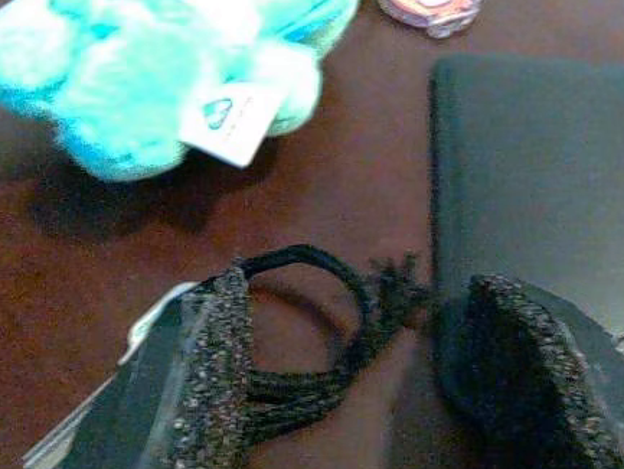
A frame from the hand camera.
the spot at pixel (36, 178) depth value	14 centimetres
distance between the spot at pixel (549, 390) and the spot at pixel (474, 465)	3 centimetres
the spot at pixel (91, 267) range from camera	13 centimetres
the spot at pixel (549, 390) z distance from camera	8 centimetres
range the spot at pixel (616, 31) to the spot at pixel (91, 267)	16 centimetres
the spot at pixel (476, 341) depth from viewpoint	10 centimetres
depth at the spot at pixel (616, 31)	17 centimetres
